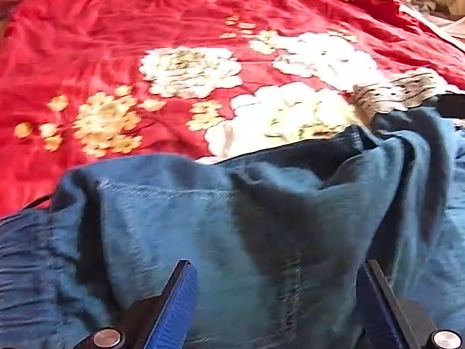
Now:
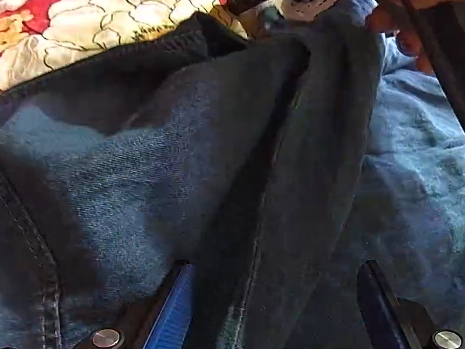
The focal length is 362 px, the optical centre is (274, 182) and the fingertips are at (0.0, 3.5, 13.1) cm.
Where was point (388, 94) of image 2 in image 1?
[457, 171]
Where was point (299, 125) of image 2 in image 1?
[412, 191]
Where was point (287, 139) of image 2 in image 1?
[408, 196]
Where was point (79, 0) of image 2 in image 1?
[250, 98]
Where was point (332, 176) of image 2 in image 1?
[432, 217]
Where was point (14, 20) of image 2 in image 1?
[206, 106]
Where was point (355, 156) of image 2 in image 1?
[442, 207]
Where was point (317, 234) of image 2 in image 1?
[423, 249]
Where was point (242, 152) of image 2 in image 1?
[387, 202]
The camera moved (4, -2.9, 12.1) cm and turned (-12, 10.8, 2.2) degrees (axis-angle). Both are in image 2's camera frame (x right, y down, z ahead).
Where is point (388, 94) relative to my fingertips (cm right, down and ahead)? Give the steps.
Match in image 1: (457, 171)
Lens distortion: too large to triangulate
Depth by eye ≈ 20.3 cm
Right of the camera ≈ 6.8 cm
Down from the camera ≈ -5.2 cm
Offset = (right, down, depth) - fingertips = (6.8, -5.2, 20.3) - (0.0, 3.5, 13.1) = (6.8, -8.7, 7.2) cm
Would the fingertips close on that exact spot? no
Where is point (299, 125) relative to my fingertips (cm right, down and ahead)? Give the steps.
Match in image 1: (412, 191)
Lens distortion: too large to triangulate
Depth by eye ≈ 13.4 cm
Right of the camera = (x - centre x) × depth / focal length = (299 - 274) × 13.4 / 362 = 0.9 cm
Down from the camera = (y - centre y) × depth / focal length = (125 - 182) × 13.4 / 362 = -2.1 cm
Offset = (right, down, depth) - fingertips = (0.9, -2.1, 13.4) - (0.0, 3.5, 13.1) = (0.9, -5.6, 0.3) cm
Would the fingertips close on that exact spot? no
